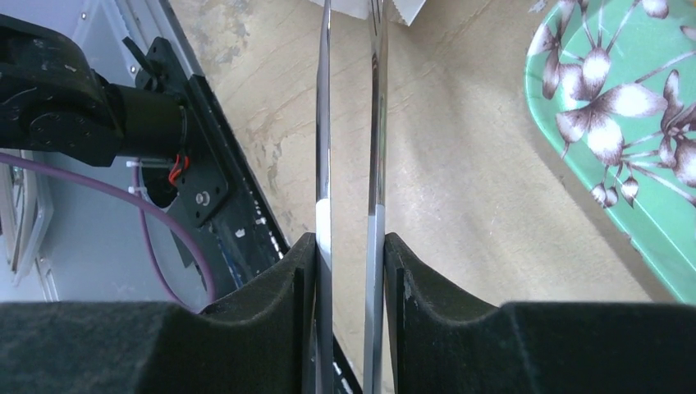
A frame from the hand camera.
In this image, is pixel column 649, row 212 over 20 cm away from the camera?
No

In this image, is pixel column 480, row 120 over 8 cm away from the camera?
Yes

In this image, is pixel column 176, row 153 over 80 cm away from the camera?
No

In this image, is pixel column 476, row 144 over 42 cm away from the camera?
No

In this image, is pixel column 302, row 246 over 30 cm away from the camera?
No

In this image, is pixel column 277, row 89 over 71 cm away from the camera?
No

